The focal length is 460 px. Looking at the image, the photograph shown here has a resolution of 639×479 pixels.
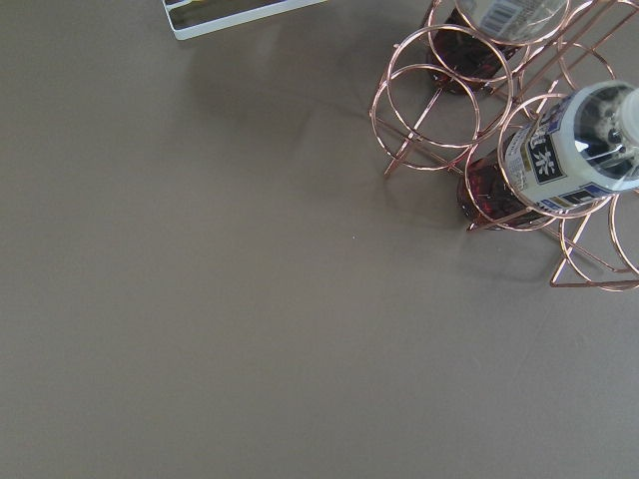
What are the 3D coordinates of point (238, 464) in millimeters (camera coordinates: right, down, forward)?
(-67, 183, 381)

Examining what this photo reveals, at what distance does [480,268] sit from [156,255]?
28.5cm

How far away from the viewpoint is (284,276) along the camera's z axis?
0.40 m

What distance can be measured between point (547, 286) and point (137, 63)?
0.42 metres

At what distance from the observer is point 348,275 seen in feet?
1.34

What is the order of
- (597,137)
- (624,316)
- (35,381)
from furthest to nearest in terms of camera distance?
(624,316)
(35,381)
(597,137)

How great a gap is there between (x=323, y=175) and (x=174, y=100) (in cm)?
15.0

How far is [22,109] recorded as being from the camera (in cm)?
40.7

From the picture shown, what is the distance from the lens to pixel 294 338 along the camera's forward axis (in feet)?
1.30

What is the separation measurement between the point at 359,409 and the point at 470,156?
24.7 cm

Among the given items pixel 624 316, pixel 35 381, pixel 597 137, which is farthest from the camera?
pixel 624 316

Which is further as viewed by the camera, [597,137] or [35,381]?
[35,381]

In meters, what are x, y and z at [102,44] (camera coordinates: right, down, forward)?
(-0.197, -0.179, 0.419)

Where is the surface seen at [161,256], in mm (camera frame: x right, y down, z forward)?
(-136, 13, 399)

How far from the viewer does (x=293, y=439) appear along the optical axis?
0.39 meters

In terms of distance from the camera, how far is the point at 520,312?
0.41m

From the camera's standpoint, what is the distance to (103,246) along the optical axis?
396 mm

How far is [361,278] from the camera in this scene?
408 millimetres

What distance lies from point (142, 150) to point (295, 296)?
0.612 feet

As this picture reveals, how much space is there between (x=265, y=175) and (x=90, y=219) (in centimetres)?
15.4

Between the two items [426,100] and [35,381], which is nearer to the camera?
[35,381]

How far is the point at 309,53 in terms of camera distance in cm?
43.1

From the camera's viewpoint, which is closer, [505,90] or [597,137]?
[597,137]
